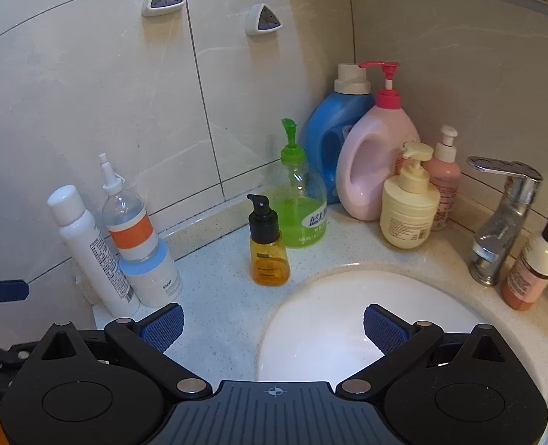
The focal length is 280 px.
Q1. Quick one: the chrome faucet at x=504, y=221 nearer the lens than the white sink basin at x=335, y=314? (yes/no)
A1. Yes.

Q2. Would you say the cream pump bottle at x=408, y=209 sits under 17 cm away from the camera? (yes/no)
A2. No.

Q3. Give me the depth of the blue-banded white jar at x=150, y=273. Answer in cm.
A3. 28.8 cm.

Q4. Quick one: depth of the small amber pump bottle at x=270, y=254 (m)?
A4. 0.306 m.

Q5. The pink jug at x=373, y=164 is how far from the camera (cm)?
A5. 35.3 cm.

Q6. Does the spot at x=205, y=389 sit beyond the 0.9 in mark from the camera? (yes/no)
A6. Yes.

